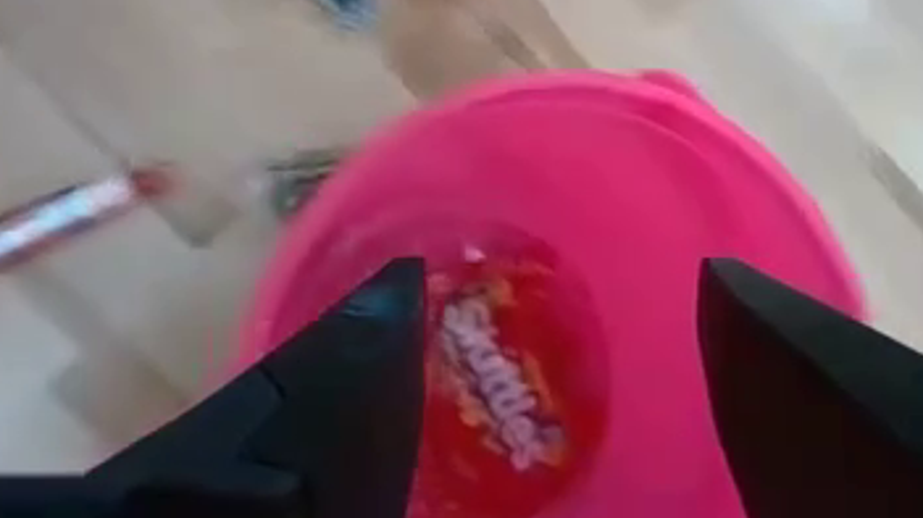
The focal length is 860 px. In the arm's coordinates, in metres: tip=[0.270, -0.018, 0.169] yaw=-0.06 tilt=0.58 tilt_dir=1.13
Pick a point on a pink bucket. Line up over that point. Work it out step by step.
Pink bucket: pixel (687, 216)
Spot straight below the gripper: (404, 307)
Offset right in the image ≈ 0.065 m
Offset up in the image ≈ 0.024 m
Image right, in the arm's axes = (cos(yaw), sin(yaw)) = (cos(-0.06), sin(-0.06)) = (0.998, -0.060)
Image up, in the arm's axes = (-sin(yaw), cos(yaw)) = (0.060, 0.998)
Move = offset right × image right + offset up × image up = 0.065 × (0.998, -0.060) + 0.024 × (0.060, 0.998) = (0.066, 0.020) m
Goal = tip + move = (0.270, -0.018) + (0.066, 0.020) = (0.336, 0.002) m
Distance to move = √(0.066² + 0.020²) = 0.069 m
Already lined up (within 0.02 m)? 0.069 ≥ 0.02, so no
